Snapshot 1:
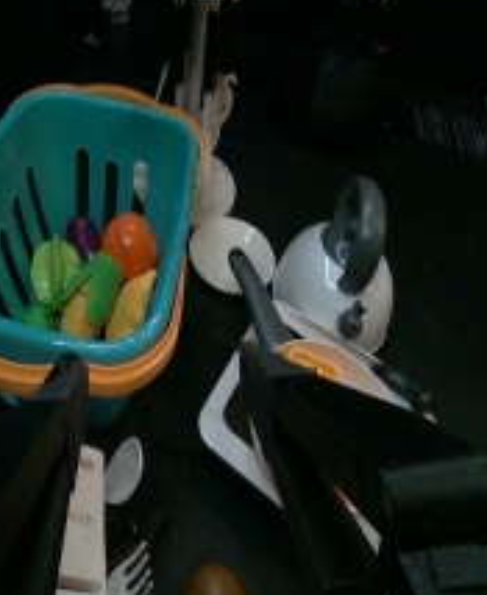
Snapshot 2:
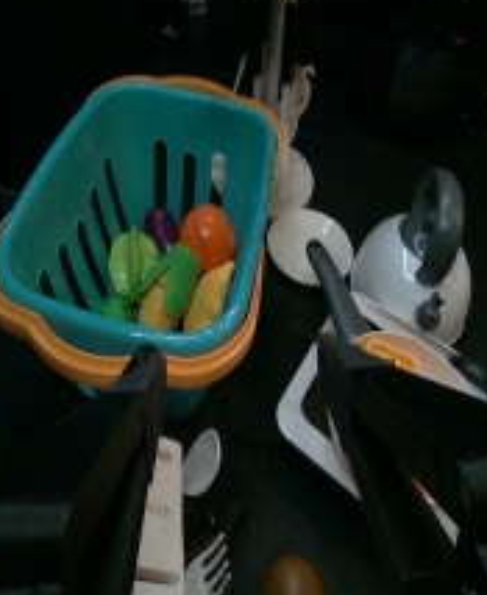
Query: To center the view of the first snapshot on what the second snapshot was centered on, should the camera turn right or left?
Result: Left.
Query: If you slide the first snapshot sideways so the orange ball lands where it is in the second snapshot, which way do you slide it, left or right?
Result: Right.
